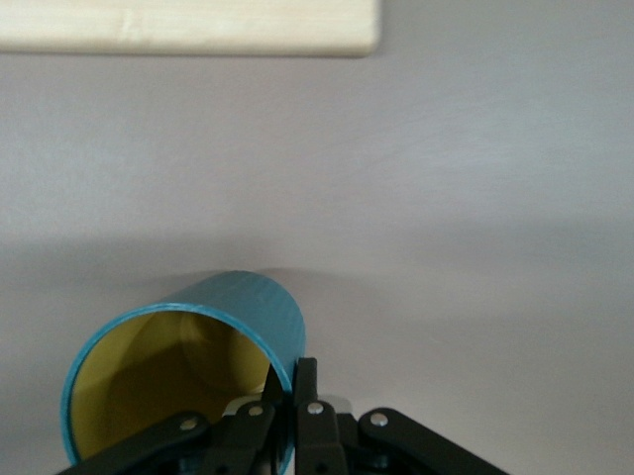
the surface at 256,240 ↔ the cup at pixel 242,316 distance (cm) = 12
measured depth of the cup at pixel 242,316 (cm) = 14
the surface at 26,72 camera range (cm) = 23
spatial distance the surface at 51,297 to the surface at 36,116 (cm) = 11
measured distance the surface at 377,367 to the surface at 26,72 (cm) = 29
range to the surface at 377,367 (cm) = 26
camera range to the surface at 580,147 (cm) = 25
